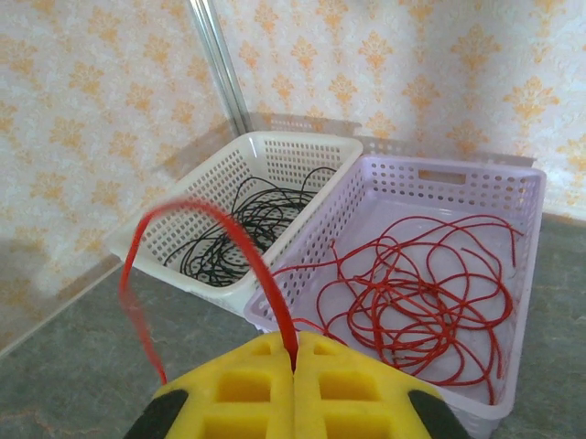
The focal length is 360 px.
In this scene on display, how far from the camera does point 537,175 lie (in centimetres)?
44.9

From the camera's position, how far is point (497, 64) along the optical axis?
443 mm

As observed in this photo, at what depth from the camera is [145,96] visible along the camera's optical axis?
0.670 metres

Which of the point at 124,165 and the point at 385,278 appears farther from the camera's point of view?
the point at 124,165

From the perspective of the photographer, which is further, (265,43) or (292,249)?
(265,43)

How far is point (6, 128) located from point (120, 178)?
0.186 meters

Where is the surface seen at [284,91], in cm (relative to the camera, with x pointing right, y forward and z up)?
(-2.5, 71.0, 25.0)

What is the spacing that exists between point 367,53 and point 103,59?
43.9 cm

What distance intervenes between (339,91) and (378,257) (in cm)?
31.1

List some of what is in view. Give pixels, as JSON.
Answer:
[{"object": "red cable", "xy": [244, 241]}]

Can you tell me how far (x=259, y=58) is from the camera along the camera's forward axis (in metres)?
0.698

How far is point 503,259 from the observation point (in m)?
0.452

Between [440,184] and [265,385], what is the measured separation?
51.8cm

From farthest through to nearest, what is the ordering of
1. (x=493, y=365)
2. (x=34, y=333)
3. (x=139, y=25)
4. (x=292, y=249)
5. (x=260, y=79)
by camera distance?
1. (x=260, y=79)
2. (x=139, y=25)
3. (x=34, y=333)
4. (x=292, y=249)
5. (x=493, y=365)

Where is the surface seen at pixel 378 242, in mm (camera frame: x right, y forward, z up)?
(118, 517, -38)

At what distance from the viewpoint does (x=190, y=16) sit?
2.273ft

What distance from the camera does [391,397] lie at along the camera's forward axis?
62 millimetres

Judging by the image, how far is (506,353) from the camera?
0.328 m
